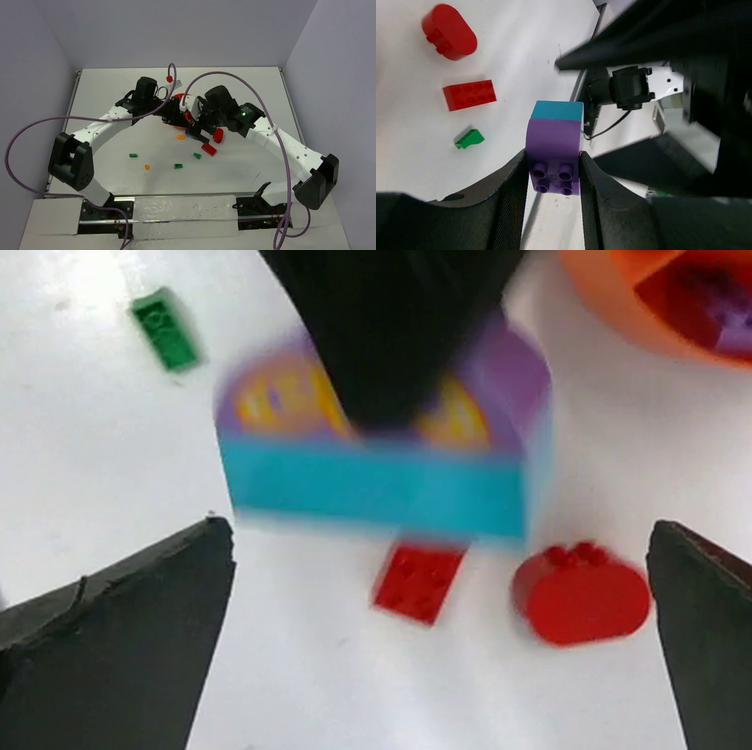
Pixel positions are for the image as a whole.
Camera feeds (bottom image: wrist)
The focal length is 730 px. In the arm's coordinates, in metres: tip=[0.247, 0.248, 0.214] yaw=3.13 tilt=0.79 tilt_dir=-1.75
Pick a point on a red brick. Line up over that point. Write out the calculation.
Red brick: pixel (417, 578)
Going straight down, the gripper lands at: (438, 535)
Gap right in the picture ~ 0.014 m (as if seen from straight overhead; perspective puts the point's pixel left of the landing spot)
Gap up in the picture ~ -0.064 m
Picture right, in the arm's axes = (cos(yaw), sin(yaw)) = (cos(3.13), sin(3.13)) = (-1.000, 0.012)
Picture up, in the arm's axes = (-sin(yaw), cos(yaw)) = (-0.012, -1.000)
Move = gap right * picture right + gap up * picture up = 0.014 * (-1.000, 0.012) + (-0.064) * (-0.012, -1.000) = (-0.013, 0.064) m
Goal = tip + move = (0.247, 0.248) + (-0.013, 0.064) = (0.234, 0.312) m
Distance to move = sqrt((-0.013)**2 + 0.064**2) = 0.065 m
Already lined up (within 0.02 m)? 0.065 >= 0.02, so no
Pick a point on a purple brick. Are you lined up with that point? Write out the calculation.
Purple brick: pixel (726, 311)
Going straight down, the gripper lands at: (438, 535)
Gap right in the picture ~ 0.133 m
Gap up in the picture ~ 0.058 m
Picture right, in the arm's axes = (cos(yaw), sin(yaw)) = (cos(3.13), sin(3.13)) = (-1.000, 0.012)
Picture up, in the arm's axes = (-sin(yaw), cos(yaw)) = (-0.012, -1.000)
Move = gap right * picture right + gap up * picture up = 0.133 * (-1.000, 0.012) + 0.058 * (-0.012, -1.000) = (-0.134, -0.056) m
Goal = tip + move = (0.247, 0.248) + (-0.134, -0.056) = (0.113, 0.192) m
Distance to move = sqrt((-0.134)**2 + (-0.056)**2) = 0.145 m
Lined up (within 0.02 m)? 0.145 >= 0.02, so no
